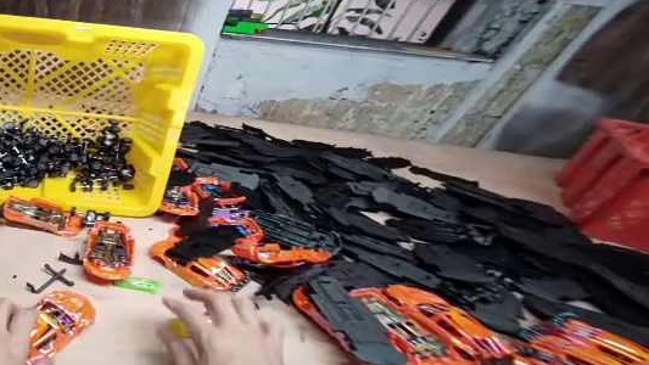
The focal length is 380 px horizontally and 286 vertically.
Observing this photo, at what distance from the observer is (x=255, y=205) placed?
827 millimetres

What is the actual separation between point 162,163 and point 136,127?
0.20 meters

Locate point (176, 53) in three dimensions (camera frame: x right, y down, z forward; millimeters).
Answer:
(-193, -278, 600)

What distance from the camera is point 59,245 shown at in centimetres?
48.7

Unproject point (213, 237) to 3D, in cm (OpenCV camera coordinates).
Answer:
(-14.7, 12.2, 64.8)

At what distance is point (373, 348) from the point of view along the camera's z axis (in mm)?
580

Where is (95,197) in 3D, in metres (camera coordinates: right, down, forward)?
(-0.363, 0.047, 0.640)

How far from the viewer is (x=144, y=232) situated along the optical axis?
24.82 inches

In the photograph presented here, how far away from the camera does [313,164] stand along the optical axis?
126.5 centimetres

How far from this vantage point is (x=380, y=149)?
6.281 ft

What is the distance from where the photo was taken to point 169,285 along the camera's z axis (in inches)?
20.60

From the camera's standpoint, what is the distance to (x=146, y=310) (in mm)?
452

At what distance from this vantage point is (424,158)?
202.1 cm
